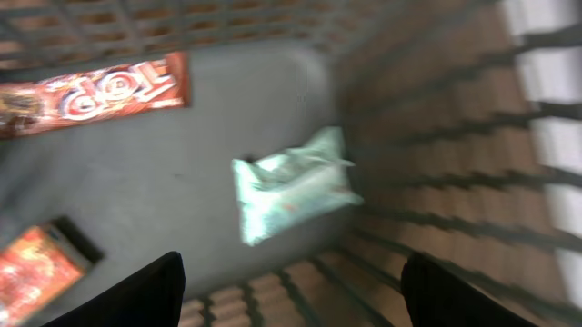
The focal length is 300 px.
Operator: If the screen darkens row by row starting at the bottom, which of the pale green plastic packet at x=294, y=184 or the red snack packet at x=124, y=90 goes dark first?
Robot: the pale green plastic packet
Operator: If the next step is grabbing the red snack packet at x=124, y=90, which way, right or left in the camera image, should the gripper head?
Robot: left
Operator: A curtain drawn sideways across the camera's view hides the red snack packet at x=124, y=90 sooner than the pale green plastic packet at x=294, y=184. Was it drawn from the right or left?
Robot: left
